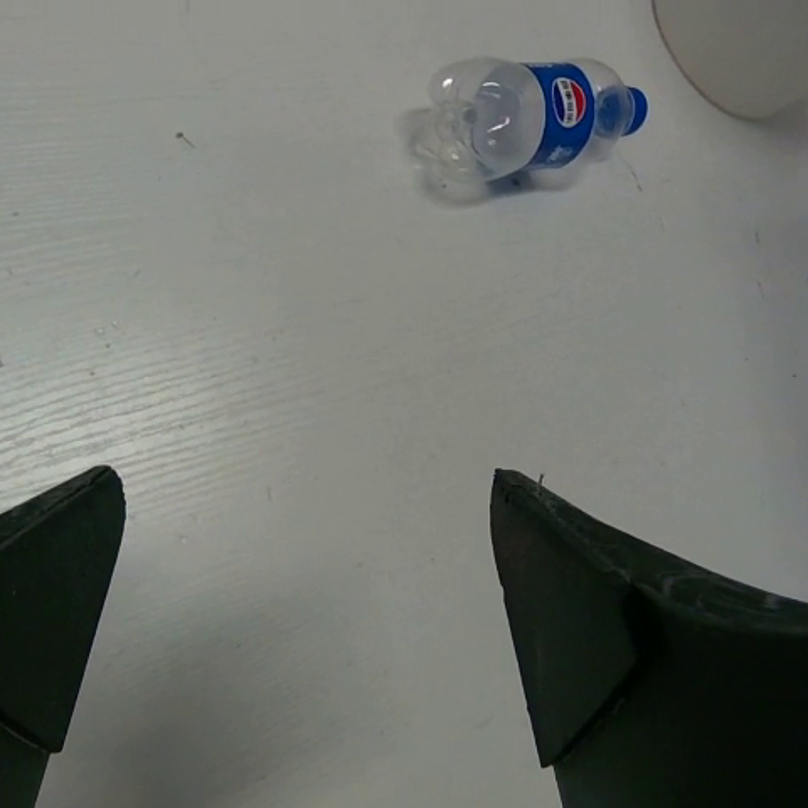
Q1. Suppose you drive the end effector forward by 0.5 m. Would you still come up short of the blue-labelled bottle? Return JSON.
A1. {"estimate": false}

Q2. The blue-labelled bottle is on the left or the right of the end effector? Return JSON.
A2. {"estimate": "right"}

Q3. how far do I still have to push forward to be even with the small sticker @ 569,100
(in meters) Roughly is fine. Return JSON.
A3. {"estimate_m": 0.28}

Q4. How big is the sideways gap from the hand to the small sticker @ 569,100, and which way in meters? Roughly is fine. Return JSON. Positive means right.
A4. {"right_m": 0.14}

